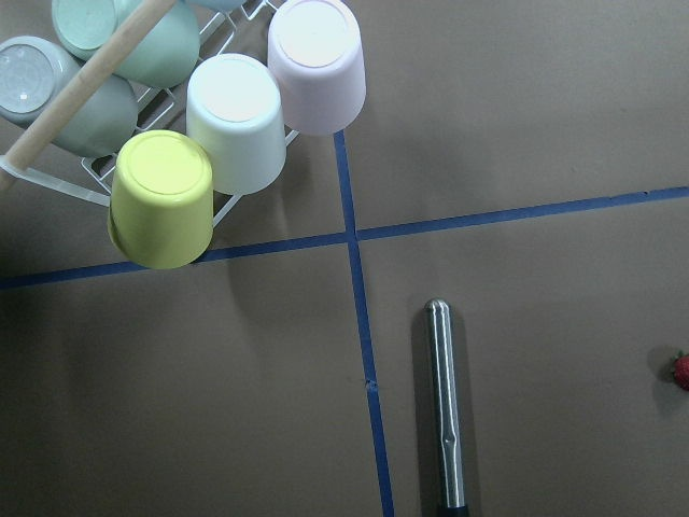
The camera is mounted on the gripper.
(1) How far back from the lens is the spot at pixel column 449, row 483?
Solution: ~41.6 cm
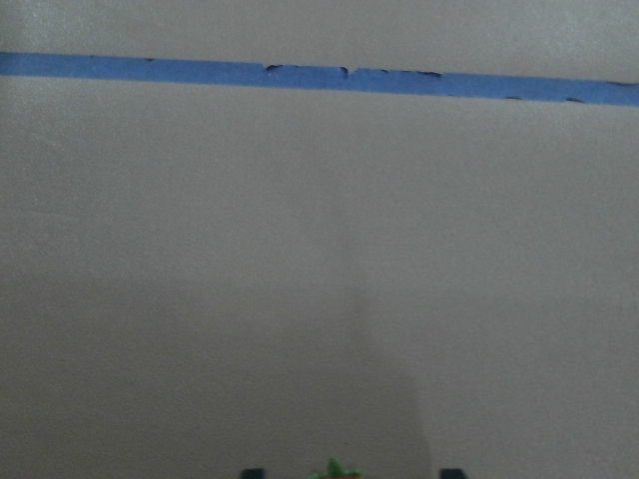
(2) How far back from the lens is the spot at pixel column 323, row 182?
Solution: ~18.0 cm
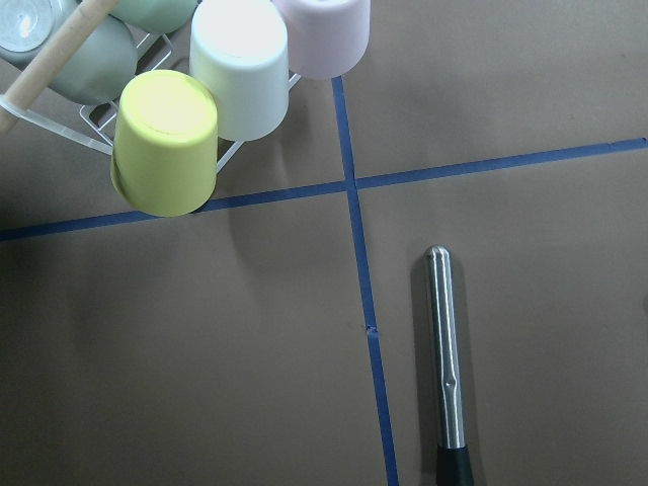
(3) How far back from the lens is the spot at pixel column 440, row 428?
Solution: ~40.7 cm
